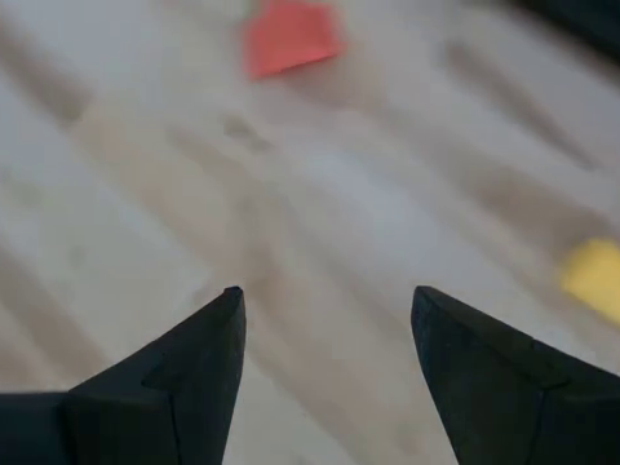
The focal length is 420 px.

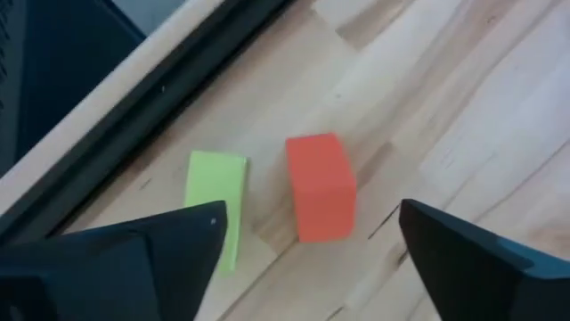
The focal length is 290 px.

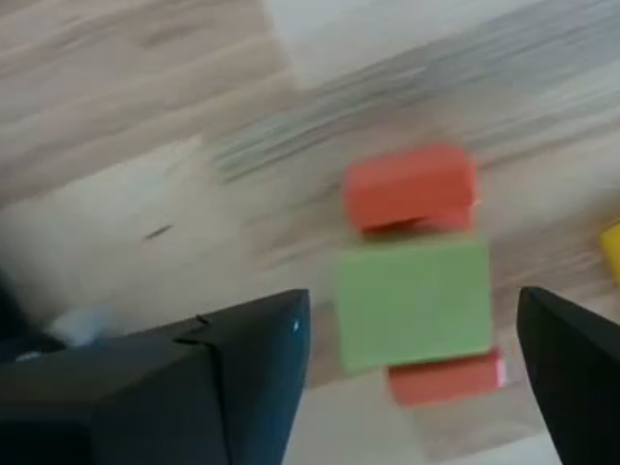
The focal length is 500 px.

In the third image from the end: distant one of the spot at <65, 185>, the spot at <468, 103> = spot at <65, 185>
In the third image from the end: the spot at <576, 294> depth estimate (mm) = 207
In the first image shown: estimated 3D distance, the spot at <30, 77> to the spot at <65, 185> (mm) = 89
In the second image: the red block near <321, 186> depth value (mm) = 141
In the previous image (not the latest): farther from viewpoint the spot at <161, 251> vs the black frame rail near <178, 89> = black frame rail near <178, 89>
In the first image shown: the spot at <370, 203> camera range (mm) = 243
